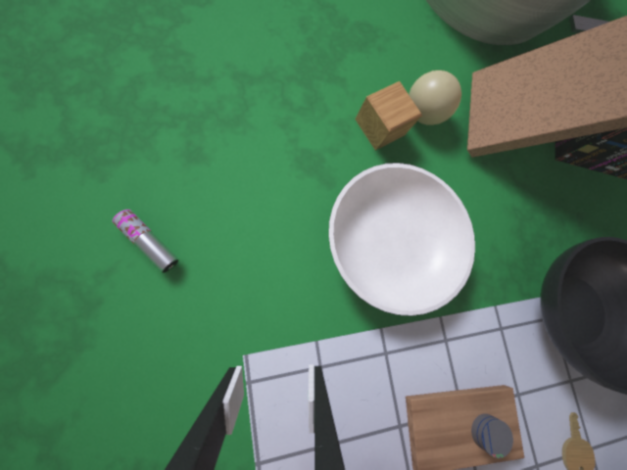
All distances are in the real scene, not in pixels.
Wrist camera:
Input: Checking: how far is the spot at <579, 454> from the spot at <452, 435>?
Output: About 11 cm.
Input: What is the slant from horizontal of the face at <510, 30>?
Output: About 76 degrees.
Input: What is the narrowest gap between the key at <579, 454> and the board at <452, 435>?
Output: About 4 cm.
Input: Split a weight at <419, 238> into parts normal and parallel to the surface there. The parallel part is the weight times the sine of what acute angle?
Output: About 1 degree.
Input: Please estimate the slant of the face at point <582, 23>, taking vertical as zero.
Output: About 90 degrees.
